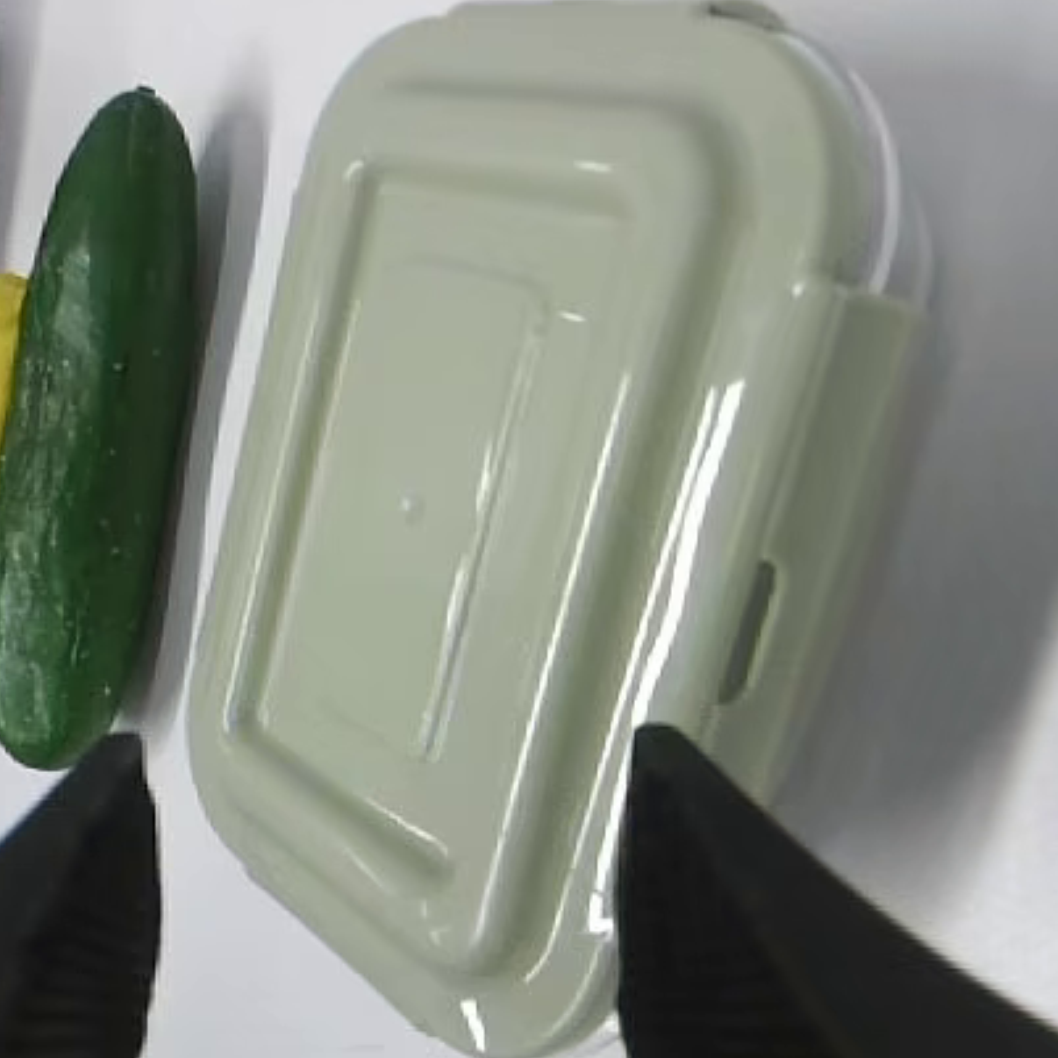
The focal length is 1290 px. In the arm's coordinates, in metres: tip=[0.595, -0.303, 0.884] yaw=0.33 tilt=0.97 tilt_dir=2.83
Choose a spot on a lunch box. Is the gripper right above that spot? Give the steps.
Lunch box: at (543, 517)
Where the gripper would land: (897, 759)
Offset right in the picture ≈ -0.017 m
Offset up in the picture ≈ 0.033 m
Picture right, in the arm's axes = (cos(yaw), sin(yaw)) = (cos(0.33), sin(0.33)) = (0.946, 0.324)
Picture up, in the arm's axes = (-sin(yaw), cos(yaw)) = (-0.324, 0.946)
Move = offset right × picture right + offset up × picture up = -0.017 × (0.946, 0.324) + 0.033 × (-0.324, 0.946) = (-0.027, 0.026) m
Target = tip + move = (0.595, -0.303) + (-0.027, 0.026) = (0.568, -0.277) m
Length of the move = √((-0.027)² + 0.026²) = 0.037 m
Lined up (within 0.02 m)? 0.037 ≥ 0.02, so no
